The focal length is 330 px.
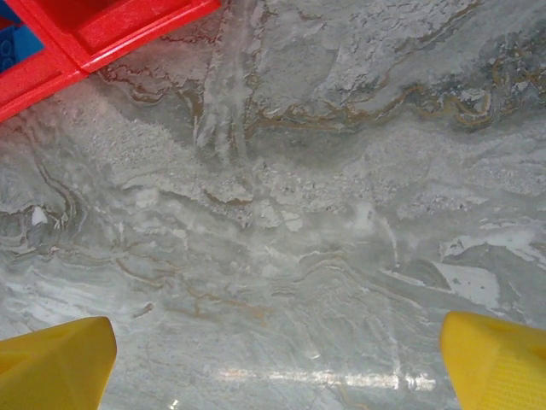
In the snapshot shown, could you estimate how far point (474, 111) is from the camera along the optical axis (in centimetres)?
18.5

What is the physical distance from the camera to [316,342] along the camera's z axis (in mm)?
218

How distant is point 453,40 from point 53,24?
0.26m

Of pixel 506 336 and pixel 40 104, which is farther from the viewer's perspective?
pixel 40 104

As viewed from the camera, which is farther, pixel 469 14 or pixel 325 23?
pixel 325 23

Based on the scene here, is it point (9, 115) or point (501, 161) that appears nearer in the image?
point (501, 161)

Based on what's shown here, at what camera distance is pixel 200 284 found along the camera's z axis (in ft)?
0.82

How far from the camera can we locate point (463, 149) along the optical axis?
18.7 cm

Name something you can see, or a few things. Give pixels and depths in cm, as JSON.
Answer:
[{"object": "red containers", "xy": [111, 26], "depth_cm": 22.8}]

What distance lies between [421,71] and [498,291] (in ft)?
0.43

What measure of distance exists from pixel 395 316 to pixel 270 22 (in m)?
0.21

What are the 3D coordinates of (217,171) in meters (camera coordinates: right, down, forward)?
(-0.041, -0.025, 0.245)

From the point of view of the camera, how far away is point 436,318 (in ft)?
0.63

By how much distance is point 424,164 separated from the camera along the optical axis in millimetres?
194

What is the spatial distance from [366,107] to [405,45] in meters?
0.04

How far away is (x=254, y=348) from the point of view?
0.769 ft

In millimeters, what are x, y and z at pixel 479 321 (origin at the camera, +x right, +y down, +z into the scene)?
(51, 29, 82)

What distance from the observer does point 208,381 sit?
248 millimetres
